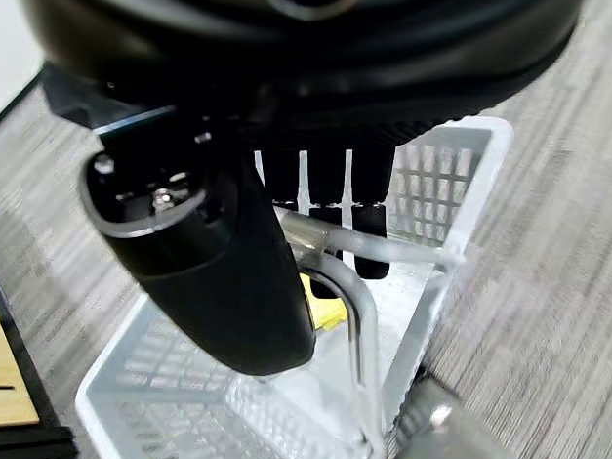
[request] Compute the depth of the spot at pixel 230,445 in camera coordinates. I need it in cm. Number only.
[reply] 29
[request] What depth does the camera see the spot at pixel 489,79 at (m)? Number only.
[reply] 0.05
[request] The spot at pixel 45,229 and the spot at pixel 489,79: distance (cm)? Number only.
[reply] 145
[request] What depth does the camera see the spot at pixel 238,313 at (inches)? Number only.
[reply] 3
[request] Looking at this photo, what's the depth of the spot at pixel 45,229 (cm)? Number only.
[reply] 109
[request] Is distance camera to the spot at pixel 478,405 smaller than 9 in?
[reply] no
